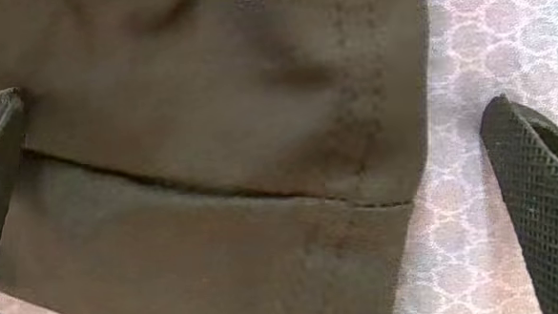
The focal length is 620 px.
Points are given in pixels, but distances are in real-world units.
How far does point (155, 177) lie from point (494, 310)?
0.081m

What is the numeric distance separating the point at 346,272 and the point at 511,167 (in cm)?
4.2

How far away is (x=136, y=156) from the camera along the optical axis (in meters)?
0.130

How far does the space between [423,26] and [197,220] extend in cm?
6.2

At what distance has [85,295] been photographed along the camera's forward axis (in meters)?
0.142

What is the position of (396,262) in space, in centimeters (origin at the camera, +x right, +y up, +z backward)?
(2.5, -2.3, -13.8)

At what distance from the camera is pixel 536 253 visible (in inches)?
4.23

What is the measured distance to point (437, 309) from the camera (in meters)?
0.145

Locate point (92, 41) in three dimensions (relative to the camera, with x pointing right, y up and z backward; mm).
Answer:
(-39, 24, -124)

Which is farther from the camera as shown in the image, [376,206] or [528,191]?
[376,206]

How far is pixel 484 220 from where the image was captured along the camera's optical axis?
13.9cm

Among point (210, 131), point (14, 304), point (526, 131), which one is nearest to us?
point (526, 131)

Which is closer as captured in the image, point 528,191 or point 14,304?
point 528,191

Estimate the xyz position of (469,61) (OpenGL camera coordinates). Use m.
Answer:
(0.039, 0.020, -0.131)

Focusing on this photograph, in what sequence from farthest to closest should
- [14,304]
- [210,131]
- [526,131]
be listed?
[14,304] → [210,131] → [526,131]

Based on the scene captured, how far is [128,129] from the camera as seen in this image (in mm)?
128

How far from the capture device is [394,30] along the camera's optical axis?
12.6 centimetres

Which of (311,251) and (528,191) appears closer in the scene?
(528,191)

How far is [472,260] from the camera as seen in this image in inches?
5.58

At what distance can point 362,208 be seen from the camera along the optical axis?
13.4 centimetres

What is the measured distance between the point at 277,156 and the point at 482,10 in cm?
5.1

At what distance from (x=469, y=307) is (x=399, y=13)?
0.221 feet
